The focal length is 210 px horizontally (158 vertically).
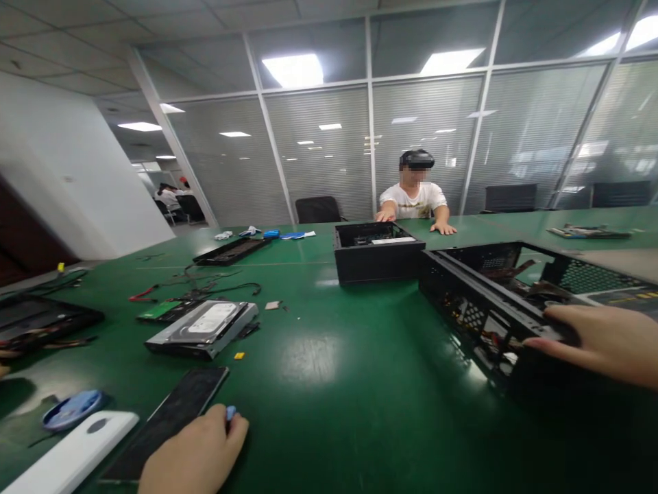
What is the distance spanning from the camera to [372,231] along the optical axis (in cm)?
94.5

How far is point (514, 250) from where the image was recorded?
55.8 cm

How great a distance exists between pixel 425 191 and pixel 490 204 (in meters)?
1.248

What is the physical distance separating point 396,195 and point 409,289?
1049mm

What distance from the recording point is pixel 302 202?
2531mm

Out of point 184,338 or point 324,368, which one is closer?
point 324,368

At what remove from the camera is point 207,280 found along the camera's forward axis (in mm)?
859

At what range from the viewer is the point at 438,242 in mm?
1601

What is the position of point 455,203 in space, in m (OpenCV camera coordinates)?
(1.592, -0.733, 2.582)

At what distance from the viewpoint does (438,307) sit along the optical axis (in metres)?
0.509

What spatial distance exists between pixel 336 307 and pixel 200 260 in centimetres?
75.8

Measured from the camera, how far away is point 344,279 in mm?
678

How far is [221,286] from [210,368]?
43.0 cm

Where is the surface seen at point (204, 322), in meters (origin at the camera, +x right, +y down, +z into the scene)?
(-0.272, 0.221, 0.492)

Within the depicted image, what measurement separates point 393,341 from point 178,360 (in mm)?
431

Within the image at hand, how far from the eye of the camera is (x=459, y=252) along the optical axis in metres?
0.549

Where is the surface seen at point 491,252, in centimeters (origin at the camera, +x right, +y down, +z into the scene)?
(45.6, 2.0, 55.7)

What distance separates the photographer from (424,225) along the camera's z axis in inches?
61.59

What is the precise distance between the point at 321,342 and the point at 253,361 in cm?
14.1
